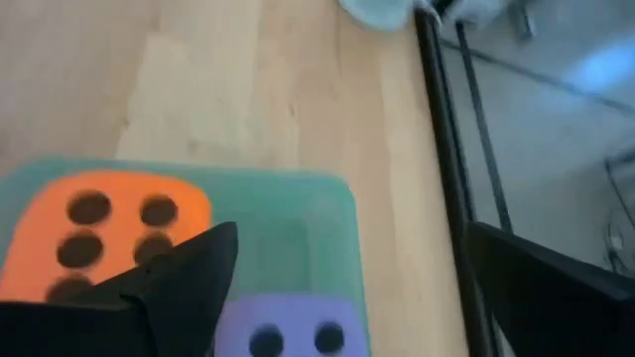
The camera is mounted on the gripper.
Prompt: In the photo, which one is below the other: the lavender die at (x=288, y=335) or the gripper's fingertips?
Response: In the photo, the lavender die at (x=288, y=335) is below the gripper's fingertips.

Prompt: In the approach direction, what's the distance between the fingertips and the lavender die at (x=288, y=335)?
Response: I'd say 1.5 centimetres.

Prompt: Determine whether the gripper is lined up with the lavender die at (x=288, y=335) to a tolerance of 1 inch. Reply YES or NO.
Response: NO

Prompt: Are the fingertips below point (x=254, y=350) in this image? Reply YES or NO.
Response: NO.

